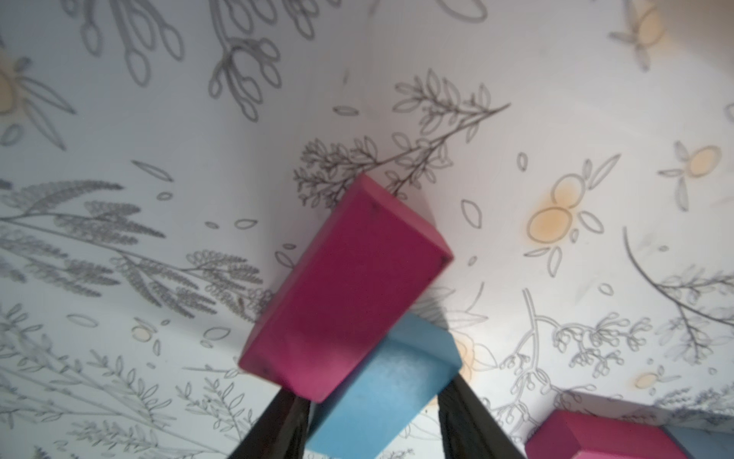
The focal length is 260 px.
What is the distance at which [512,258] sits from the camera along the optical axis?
0.262ft

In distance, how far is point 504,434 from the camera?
0.063 m

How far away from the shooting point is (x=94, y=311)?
79 millimetres

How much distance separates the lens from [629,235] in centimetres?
7.9

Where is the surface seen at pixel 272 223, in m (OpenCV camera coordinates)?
(-0.027, -0.001, 0.071)

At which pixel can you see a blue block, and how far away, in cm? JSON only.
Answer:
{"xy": [381, 397], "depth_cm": 7.9}

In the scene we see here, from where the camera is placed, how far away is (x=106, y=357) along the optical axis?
0.087 m

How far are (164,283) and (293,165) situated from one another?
0.053m

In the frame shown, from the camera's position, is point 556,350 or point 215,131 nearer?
point 215,131

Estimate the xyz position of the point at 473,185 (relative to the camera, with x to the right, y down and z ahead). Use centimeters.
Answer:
(2.8, -1.1, 7.0)

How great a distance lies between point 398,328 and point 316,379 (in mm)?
27

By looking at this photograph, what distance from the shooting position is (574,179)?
2.77 inches

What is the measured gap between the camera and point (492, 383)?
0.103 m

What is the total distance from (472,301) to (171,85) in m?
0.098

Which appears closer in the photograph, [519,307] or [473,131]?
[473,131]

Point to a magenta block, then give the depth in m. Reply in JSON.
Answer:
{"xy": [345, 287], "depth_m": 0.063}

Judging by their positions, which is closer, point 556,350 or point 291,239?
point 291,239

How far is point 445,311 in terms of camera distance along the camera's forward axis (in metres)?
0.087

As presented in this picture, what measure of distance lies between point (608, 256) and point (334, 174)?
0.089m
